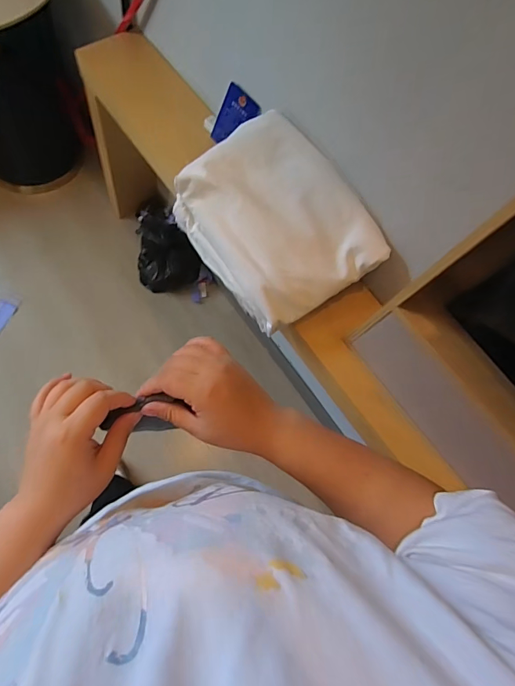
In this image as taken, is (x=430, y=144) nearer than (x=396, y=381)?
Yes

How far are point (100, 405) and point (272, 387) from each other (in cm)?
132.1

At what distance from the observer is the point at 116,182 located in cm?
149.9

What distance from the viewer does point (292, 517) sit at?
299 mm

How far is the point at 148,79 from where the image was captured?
1.158 m

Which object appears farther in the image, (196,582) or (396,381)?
(396,381)

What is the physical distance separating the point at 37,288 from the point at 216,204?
1077mm

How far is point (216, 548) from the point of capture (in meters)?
0.256

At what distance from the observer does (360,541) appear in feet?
0.975

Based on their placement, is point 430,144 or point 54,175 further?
point 54,175

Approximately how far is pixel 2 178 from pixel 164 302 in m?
0.897

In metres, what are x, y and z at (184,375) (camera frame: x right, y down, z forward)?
(-0.070, 0.028, 0.368)

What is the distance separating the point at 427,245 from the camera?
0.775 metres

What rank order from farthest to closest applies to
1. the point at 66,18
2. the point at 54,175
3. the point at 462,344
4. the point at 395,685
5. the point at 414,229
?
1. the point at 54,175
2. the point at 66,18
3. the point at 414,229
4. the point at 462,344
5. the point at 395,685

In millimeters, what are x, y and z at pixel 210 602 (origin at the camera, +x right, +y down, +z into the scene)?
(-28, 139, 227)

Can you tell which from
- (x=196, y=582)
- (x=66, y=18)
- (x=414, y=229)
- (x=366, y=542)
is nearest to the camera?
(x=196, y=582)

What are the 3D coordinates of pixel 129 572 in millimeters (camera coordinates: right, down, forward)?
(-80, 137, 246)

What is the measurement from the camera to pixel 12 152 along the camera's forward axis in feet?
4.918

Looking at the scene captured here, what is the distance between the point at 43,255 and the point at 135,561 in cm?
163.6

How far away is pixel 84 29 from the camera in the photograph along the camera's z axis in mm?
1271

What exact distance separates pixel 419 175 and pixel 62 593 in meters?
0.788

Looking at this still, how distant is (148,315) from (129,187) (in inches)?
20.48

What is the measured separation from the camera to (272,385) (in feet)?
5.401
